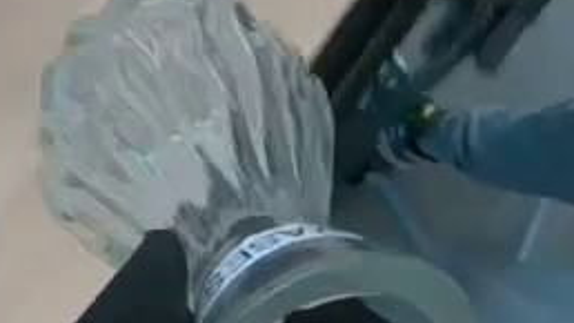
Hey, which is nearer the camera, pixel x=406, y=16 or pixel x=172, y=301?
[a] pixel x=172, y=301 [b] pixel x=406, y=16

a

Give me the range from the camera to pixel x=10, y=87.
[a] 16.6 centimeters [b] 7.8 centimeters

a

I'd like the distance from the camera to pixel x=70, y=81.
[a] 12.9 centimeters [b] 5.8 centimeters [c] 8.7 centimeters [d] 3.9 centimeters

a

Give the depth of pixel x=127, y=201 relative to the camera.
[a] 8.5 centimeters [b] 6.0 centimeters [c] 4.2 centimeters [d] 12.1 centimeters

d

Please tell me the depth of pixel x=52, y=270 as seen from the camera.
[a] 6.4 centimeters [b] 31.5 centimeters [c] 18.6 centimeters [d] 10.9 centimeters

c

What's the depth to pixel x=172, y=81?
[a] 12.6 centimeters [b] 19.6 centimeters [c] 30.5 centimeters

a

